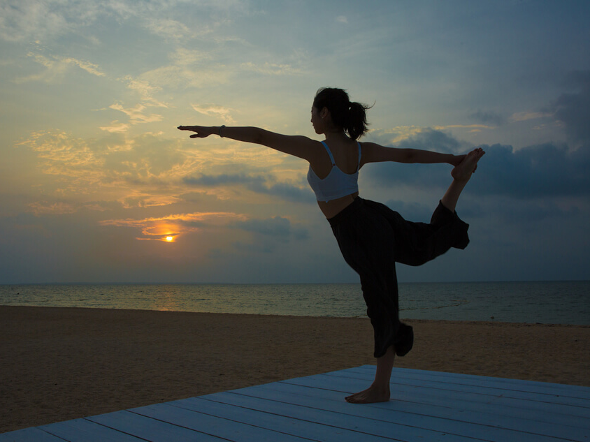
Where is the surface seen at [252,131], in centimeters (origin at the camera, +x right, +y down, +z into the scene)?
(-23, -50, 239)

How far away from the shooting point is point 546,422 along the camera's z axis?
235 cm

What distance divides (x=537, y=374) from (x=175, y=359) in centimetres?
731

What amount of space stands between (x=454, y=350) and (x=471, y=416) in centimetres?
945

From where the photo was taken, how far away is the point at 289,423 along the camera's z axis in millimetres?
2297

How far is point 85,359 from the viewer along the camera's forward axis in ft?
31.1

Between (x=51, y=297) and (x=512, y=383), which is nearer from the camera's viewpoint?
(x=512, y=383)

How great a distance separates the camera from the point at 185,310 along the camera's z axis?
117ft

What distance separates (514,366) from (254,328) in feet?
33.5

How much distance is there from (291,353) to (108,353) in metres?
4.50

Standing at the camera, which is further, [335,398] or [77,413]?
[77,413]

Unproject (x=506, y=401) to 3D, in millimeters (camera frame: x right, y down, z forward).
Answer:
(1352, 1153, 2813)

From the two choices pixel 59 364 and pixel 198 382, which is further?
pixel 59 364

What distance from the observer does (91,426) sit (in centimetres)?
226

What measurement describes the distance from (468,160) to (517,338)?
42.6ft

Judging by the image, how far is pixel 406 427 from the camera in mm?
2234

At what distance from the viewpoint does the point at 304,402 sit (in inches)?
108

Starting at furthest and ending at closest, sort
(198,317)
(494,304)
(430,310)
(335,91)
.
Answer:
(494,304), (430,310), (198,317), (335,91)

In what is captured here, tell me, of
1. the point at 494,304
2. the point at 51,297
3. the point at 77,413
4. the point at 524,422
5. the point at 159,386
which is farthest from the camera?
the point at 51,297

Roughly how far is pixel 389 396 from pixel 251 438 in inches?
43.5

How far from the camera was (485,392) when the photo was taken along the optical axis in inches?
120

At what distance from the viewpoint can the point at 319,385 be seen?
127 inches

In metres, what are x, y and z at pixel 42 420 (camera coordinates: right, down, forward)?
(-2.94, 2.33, 4.97)
